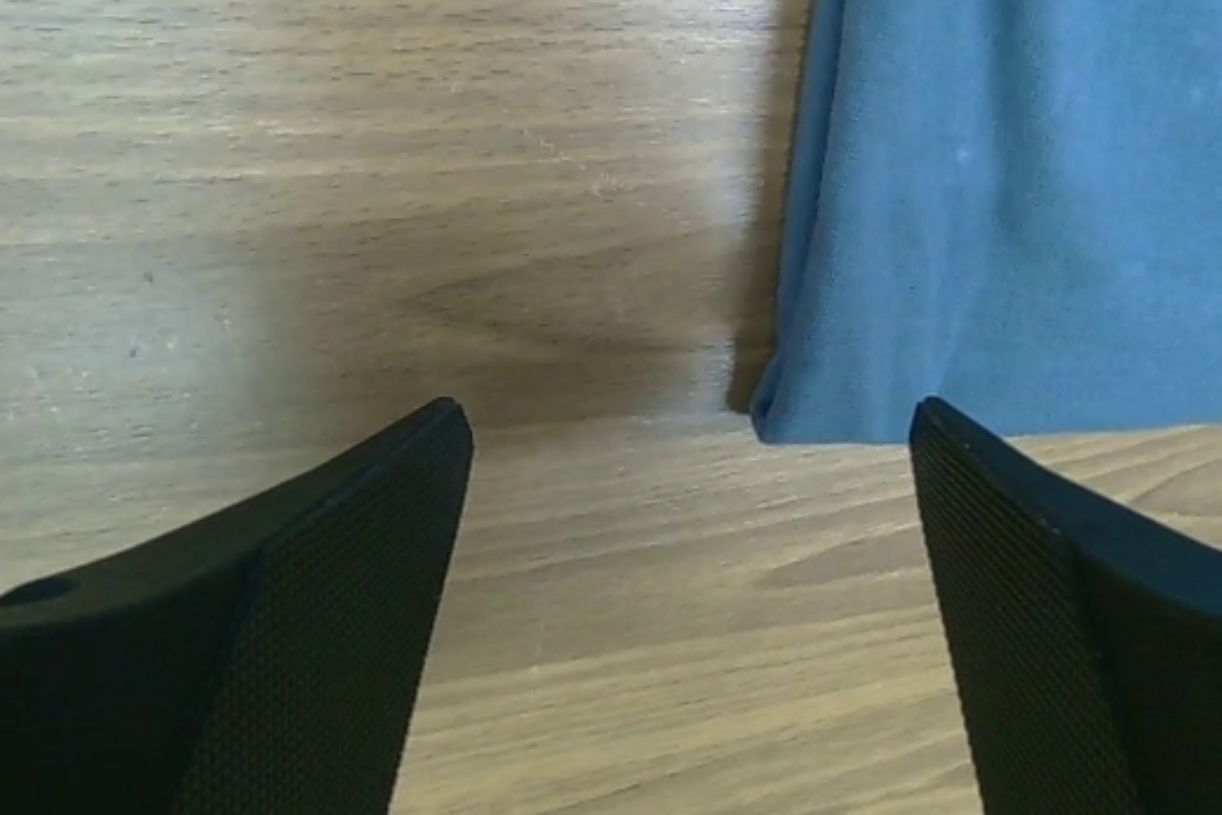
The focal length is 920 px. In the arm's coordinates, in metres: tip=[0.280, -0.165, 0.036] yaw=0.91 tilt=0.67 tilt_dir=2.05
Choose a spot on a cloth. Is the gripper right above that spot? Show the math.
Cloth: at (1131, 170)
Spot straight below the gripper: (644, 351)
Gap right in the picture ≈ 0.108 m
Gap up in the picture ≈ 0.029 m
Picture right, in the arm's axes = (cos(yaw), sin(yaw)) = (cos(0.91), sin(0.91)) = (0.614, 0.790)
Picture up, in the arm's axes = (-sin(yaw), cos(yaw)) = (-0.790, 0.614)
Move = gap right * picture right + gap up * picture up = 0.108 * (0.614, 0.790) + 0.029 * (-0.790, 0.614) = (0.043, 0.103) m
Goal = tip + move = (0.280, -0.165) + (0.043, 0.103) = (0.323, -0.062) m
Distance to move = sqrt(0.043^2 + 0.103^2) = 0.112 m
Lined up (within 0.02 m)? 0.112 >= 0.02, so no
